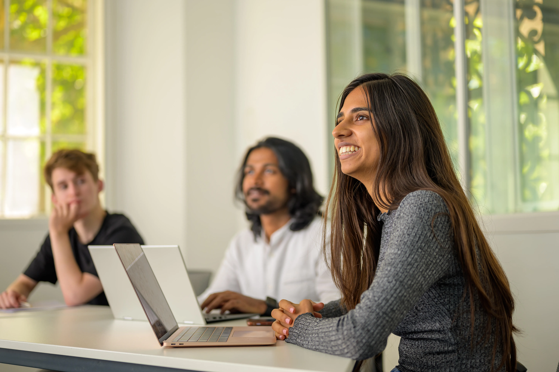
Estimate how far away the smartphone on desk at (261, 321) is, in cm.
131.9
